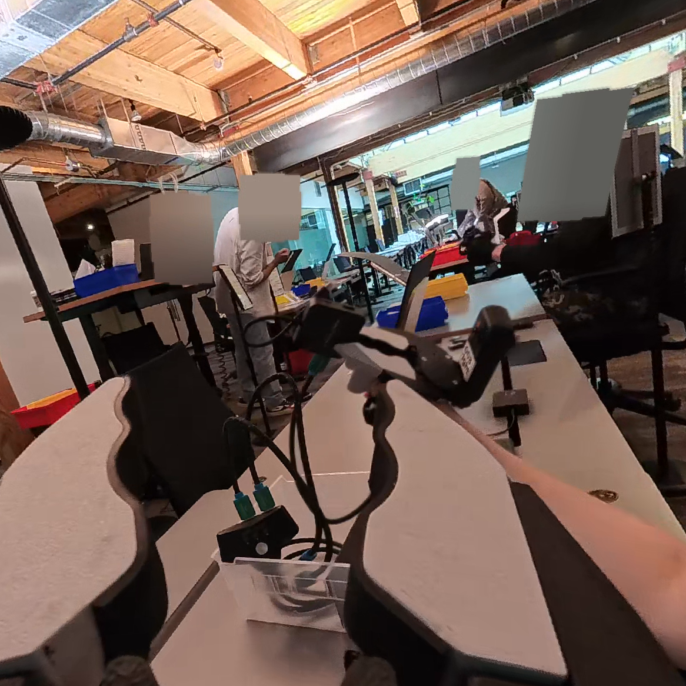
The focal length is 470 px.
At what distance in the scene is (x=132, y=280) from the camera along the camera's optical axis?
8.033ft

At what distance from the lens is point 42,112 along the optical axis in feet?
12.81

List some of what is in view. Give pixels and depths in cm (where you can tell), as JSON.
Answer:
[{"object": "white table", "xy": [246, 662], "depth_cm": 47.2}, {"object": "black chair", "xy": [179, 429], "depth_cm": 115.1}, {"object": "adapter", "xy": [326, 322], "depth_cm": 49.4}, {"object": "black switch", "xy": [256, 530], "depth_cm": 52.8}, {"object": "clear plastic box", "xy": [289, 591]}]

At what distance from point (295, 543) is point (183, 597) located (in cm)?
18.2

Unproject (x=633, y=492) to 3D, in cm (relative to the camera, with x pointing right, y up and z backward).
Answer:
(38.0, -21.1, -69.0)

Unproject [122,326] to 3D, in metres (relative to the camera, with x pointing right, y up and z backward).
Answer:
(-1.708, 0.107, -3.459)

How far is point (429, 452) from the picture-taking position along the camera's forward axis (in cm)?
9.9

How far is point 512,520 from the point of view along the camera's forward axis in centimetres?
8.4

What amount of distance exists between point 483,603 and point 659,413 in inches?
84.31

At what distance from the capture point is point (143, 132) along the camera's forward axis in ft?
16.72

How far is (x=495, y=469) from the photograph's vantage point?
97 mm

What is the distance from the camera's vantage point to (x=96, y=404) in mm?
102

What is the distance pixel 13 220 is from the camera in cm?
177.8
